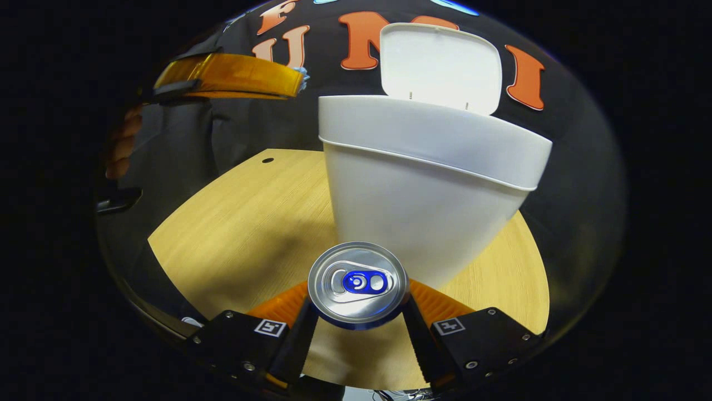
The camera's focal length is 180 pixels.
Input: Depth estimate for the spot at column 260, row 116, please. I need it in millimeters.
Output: 674 mm.
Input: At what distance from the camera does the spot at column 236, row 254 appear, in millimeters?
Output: 318 mm.
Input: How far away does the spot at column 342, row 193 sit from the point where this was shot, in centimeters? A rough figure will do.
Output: 20 cm.
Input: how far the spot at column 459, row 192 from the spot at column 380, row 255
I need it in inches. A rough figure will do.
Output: 4 in.
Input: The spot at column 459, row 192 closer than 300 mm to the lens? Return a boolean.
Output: True
